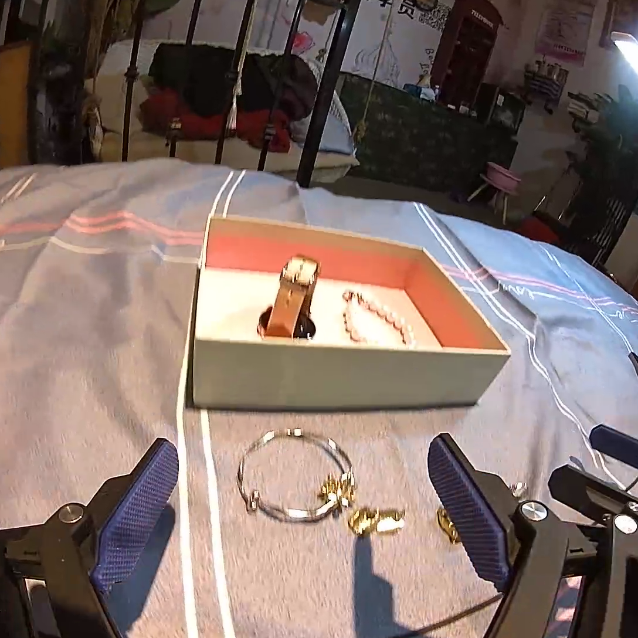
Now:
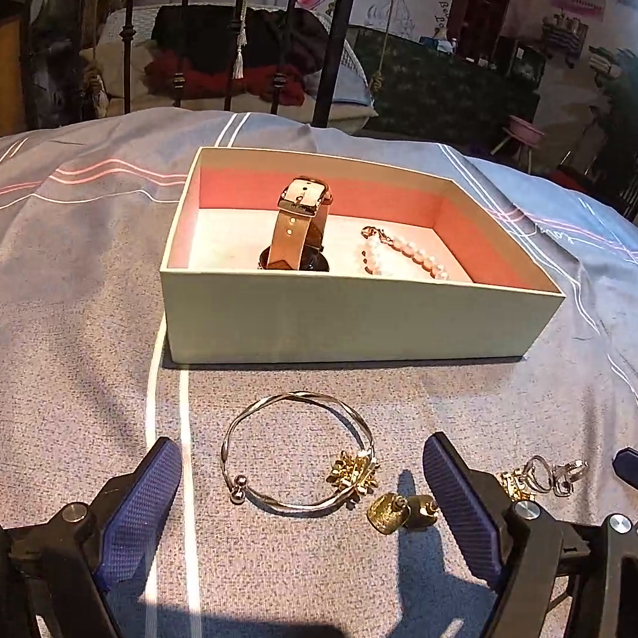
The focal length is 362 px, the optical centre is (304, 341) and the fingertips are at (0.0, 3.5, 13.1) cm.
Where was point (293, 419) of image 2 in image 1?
[291, 451]
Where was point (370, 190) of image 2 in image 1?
[352, 258]
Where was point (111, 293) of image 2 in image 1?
[137, 343]
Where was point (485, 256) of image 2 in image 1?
[448, 317]
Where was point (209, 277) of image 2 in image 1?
[230, 344]
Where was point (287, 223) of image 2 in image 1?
[286, 296]
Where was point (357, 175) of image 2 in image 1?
[341, 245]
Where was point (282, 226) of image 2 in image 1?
[281, 298]
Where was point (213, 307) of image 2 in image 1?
[231, 366]
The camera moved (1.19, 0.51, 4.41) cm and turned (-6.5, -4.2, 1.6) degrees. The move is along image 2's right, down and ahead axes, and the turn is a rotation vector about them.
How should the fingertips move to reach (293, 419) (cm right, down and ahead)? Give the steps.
Same point in image 1: (291, 451)
Lens distortion: small
Without the rotation = (291, 451) rotated by (6.5, 4.2, -1.6) degrees = (320, 407)
Shift in x = 320 - 293 = 27 px
Pixels from centre = 320 - 304 = 16 px
Depth = (focal length * move right - pixels from centre * move ahead) / shift = (362 * 1.19 - 16 * 4.41) / 27 = (430.78 - 70.56) / 27 = 360.22 / 27 = 13.3 cm
Right of the camera = (x - centre x) * depth / focal length = (293 - 304) * 13.3 / 362 = -0.4 cm
Down from the camera = (y - centre y) * depth / focal length = (419 - 341) * 13.3 / 362 = 2.9 cm
From the fingertips = (right, down, depth) - fingertips = (-0.4, 2.9, 13.3) - (0.0, 3.5, 13.1) = (-0.4, -0.6, 0.2) cm
If I closed now, would that point be between the fingertips? yes
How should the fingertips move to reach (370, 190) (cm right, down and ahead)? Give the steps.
Same point in image 1: (352, 258)
Lens distortion: too large to triangulate
Depth by eye ~ 25.4 cm
Right of the camera ~ 5.0 cm
Down from the camera ~ -11.4 cm
From the fingertips = (right, down, depth) - fingertips = (5.0, -11.4, 25.4) - (0.0, 3.5, 13.1) = (5.0, -14.9, 12.3) cm
If I closed now, would that point be between the fingertips? no
